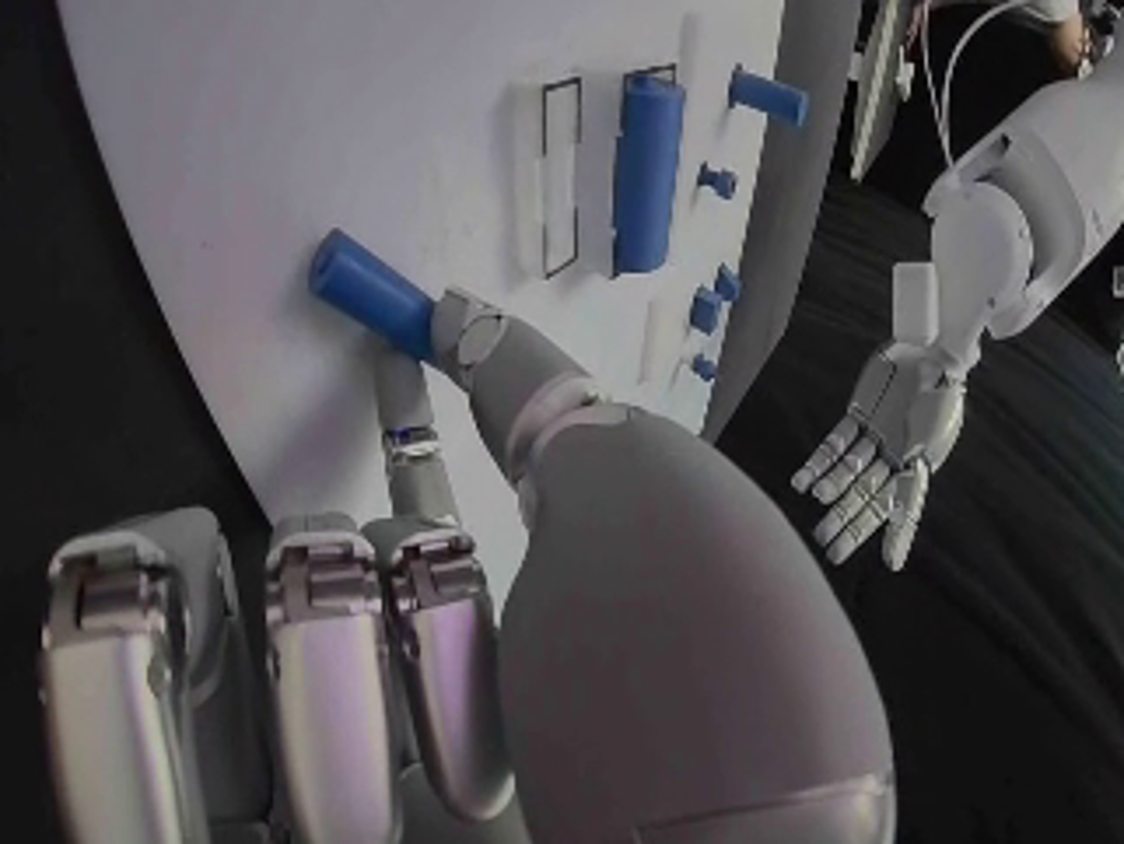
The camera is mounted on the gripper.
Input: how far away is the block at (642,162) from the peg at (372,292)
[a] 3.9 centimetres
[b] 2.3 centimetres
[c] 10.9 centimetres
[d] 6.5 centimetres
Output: c
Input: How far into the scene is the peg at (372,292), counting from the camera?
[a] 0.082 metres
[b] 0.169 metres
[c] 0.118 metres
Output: c
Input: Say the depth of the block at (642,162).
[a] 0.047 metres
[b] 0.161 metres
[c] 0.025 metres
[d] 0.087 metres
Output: b
